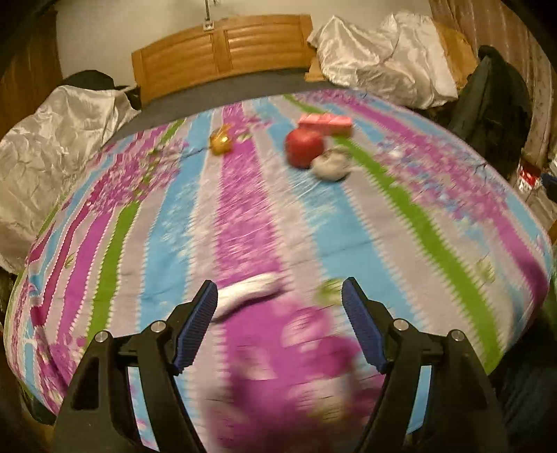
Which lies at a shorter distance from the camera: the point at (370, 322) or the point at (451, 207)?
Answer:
point at (370, 322)
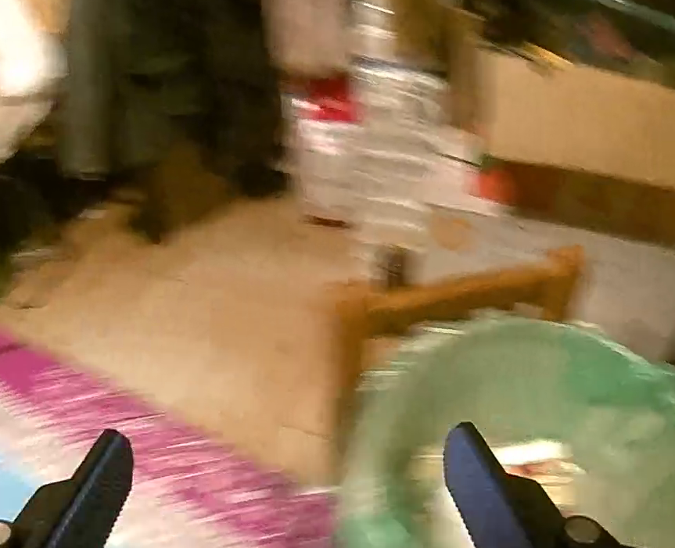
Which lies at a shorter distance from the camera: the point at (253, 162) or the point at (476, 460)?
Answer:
point at (476, 460)
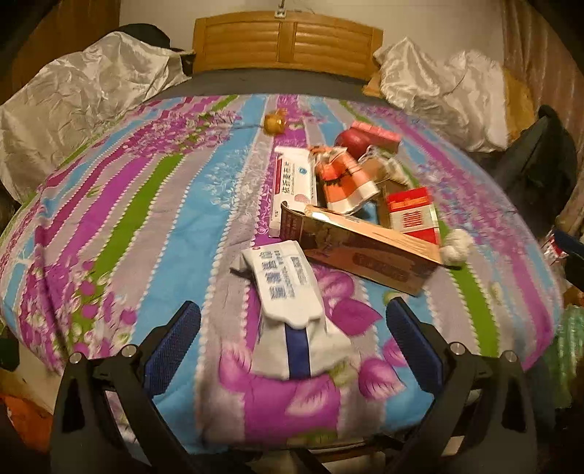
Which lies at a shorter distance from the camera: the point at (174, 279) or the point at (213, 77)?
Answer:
point at (174, 279)
